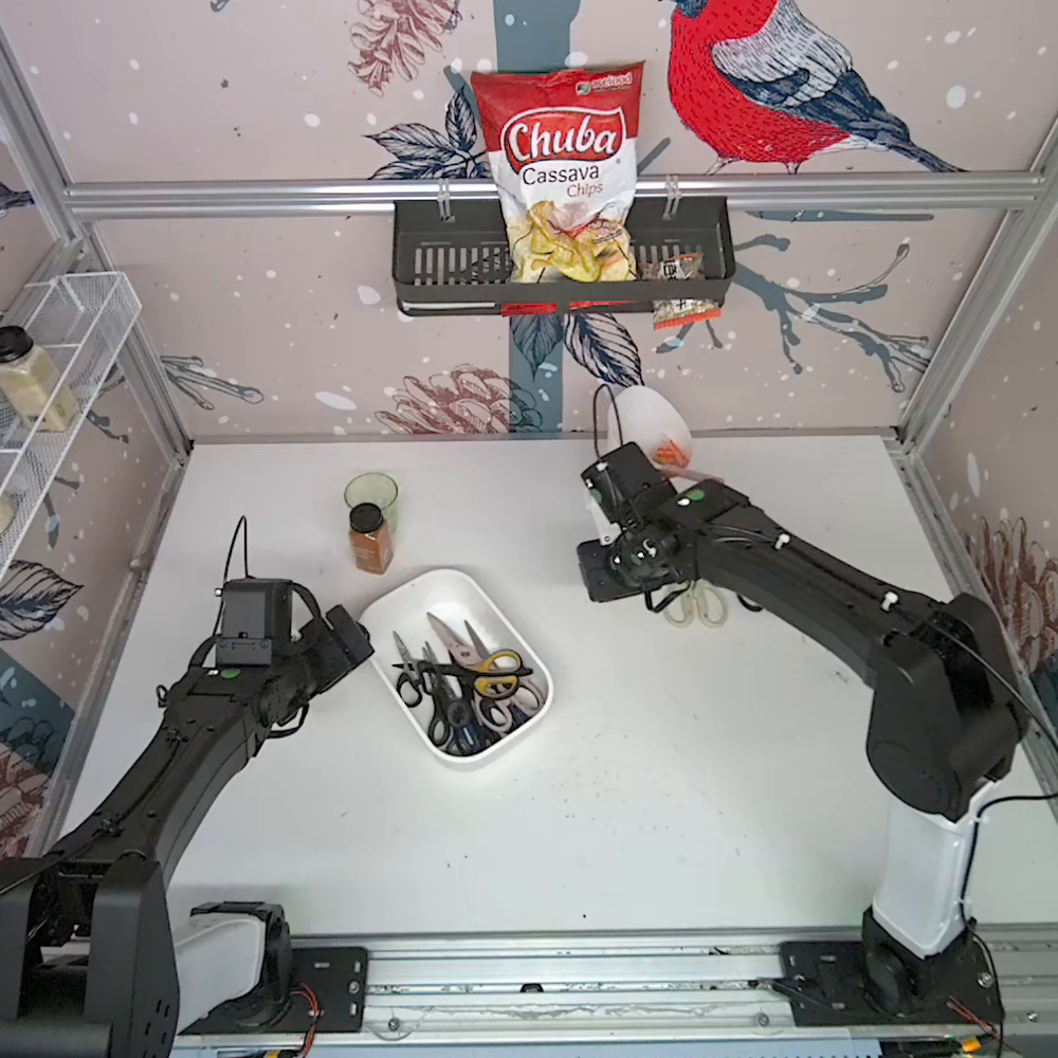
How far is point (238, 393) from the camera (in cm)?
122.0
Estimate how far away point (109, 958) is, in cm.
41.1
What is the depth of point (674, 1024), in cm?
73.4
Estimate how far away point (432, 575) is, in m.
0.99
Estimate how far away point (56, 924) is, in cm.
44.8
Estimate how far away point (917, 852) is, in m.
0.58
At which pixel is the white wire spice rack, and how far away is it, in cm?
(11, 433), 80.6 cm
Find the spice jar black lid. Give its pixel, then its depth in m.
(25, 372), 0.744 m
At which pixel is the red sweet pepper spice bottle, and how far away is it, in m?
(371, 537), 1.017 m
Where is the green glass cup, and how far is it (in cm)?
(367, 488), 109.7 cm
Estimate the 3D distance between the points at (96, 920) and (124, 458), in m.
0.85
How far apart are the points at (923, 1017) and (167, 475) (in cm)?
120.5
